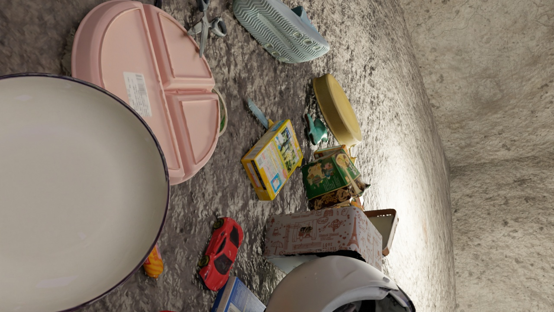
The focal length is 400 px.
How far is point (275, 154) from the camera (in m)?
0.70
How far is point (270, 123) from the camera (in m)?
0.76
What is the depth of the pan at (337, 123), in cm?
98.9
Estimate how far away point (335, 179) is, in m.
0.81
